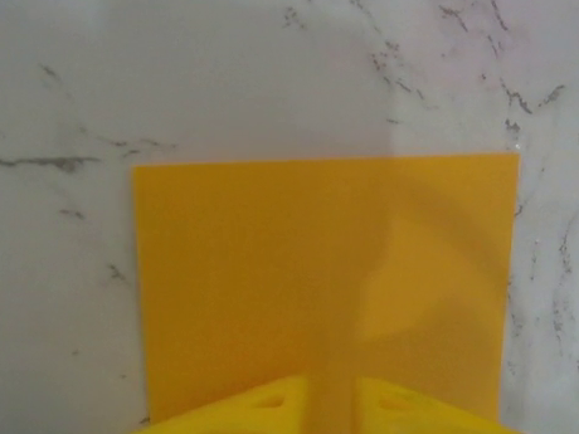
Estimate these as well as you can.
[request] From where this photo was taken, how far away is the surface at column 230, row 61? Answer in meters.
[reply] 0.076
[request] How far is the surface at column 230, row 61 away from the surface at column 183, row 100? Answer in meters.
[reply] 0.010
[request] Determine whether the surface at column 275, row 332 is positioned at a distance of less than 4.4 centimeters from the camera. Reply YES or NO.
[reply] NO
